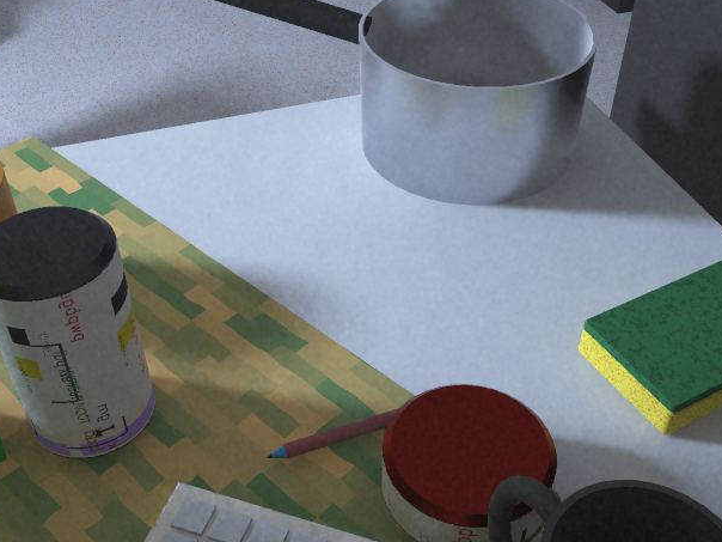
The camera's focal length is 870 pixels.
What's the distance between the pot @ column 457, row 48 and the can @ column 67, row 329? Answer in a sentence.
Answer:
The pot @ column 457, row 48 and the can @ column 67, row 329 are 44.2 cm apart.
What's the distance between the surface at column 279, row 211 and the sponge @ column 677, row 346? Answer in a sentence.
Answer:
The surface at column 279, row 211 and the sponge @ column 677, row 346 are 28.4 cm apart.
What's the distance between the surface at column 494, row 378 and the surface at column 324, row 43? Answer in a sentence.
Answer:
The surface at column 494, row 378 and the surface at column 324, row 43 are 237.1 cm apart.
What's the distance between the surface at column 248, row 400 and the surface at column 57, row 274? Answer in a sentence.
Answer:
The surface at column 248, row 400 and the surface at column 57, row 274 are 14.4 cm apart.
What's the distance between the surface at column 398, row 499 and the surface at column 87, row 164? Answer in a sentence.
Answer:
The surface at column 398, row 499 and the surface at column 87, row 164 are 38.8 cm apart.
Compare the depth of the pot @ column 457, row 48 and the sponge @ column 677, row 346; which is closer to the camera? Answer in a sentence.
Answer:
Comparing how far the pot @ column 457, row 48 and the sponge @ column 677, row 346 are from the camera, the nearer is the sponge.
What's the depth to the can @ column 67, row 329? Answer in a sentence.
Answer:
From the lens, the can @ column 67, row 329 is about 39.6 cm away.
